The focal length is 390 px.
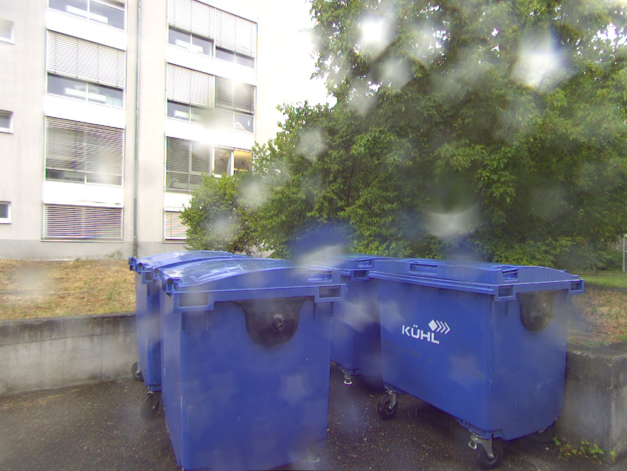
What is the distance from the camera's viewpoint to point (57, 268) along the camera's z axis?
9.51 metres

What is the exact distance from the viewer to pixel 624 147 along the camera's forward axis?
6523mm

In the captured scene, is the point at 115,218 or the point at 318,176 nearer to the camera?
the point at 318,176

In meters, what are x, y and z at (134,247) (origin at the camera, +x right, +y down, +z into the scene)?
(-7.39, 0.47, 15.54)

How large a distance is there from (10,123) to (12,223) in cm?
340

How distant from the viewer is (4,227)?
1292 cm

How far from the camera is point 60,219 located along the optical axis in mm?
13937

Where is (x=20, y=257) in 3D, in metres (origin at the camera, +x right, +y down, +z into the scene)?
(-8.88, 0.64, 11.18)

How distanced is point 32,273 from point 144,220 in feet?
26.3

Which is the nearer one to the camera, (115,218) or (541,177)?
(541,177)

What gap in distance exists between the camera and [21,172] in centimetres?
1319

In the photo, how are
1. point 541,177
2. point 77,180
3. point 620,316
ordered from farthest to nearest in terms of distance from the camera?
point 77,180 > point 541,177 > point 620,316

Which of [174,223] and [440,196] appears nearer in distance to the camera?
[440,196]

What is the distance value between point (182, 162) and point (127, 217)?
3293 mm

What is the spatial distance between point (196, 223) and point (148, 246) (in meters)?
2.98

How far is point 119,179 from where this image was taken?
598 inches

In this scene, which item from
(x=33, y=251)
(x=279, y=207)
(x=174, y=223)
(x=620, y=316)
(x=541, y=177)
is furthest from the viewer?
(x=174, y=223)

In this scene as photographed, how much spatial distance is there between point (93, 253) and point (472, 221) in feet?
45.0

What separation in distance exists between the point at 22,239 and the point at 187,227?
5.92 m

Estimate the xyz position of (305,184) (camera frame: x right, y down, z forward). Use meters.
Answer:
(-0.19, -1.05, 8.30)

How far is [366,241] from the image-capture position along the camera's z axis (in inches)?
273

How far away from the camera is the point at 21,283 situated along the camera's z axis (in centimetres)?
639

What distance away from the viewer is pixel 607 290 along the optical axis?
692cm
